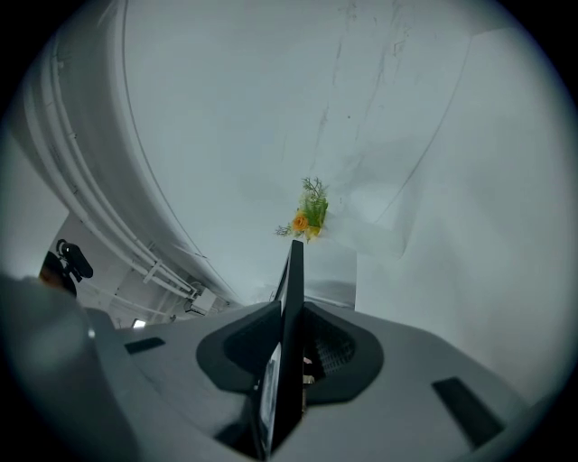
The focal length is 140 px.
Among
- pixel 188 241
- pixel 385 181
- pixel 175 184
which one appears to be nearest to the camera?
pixel 385 181

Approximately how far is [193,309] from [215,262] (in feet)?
7.932

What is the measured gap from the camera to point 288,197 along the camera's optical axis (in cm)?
54.9

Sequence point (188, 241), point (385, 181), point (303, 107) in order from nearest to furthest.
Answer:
point (303, 107)
point (385, 181)
point (188, 241)

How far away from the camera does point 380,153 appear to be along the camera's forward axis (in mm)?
326

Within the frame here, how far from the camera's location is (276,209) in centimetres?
61.9

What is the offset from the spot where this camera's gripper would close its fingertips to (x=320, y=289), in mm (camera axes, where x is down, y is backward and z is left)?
(498, -1136, -288)

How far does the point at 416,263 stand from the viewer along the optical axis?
0.819 ft

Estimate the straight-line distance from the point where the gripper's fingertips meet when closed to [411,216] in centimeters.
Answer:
41.7

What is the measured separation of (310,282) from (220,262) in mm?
1052

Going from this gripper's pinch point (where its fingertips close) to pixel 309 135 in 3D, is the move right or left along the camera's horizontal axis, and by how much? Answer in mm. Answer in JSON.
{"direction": "right", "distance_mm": 61}

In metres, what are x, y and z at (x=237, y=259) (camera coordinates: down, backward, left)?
(0.262, -1.242, 0.519)

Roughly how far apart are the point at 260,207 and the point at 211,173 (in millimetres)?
286

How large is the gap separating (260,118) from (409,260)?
1.915ft

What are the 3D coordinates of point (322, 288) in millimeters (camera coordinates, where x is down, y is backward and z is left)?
(525, -1201, -297)

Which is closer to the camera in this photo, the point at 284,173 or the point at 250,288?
the point at 284,173

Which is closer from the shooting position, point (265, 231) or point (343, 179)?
point (343, 179)

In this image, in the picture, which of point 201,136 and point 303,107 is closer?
point 303,107

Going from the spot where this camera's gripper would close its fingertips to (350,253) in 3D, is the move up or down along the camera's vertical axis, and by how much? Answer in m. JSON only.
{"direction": "down", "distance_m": 0.061}

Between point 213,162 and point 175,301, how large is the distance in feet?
11.906

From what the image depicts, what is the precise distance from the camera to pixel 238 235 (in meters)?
0.892

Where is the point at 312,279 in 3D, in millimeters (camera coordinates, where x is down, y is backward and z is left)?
(396, -1102, -176)

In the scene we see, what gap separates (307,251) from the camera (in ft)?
2.635

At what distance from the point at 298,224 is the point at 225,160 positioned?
442mm

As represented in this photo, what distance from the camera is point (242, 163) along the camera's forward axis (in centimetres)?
48.5

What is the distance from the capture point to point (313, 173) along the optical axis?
0.442 m

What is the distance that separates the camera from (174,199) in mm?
814
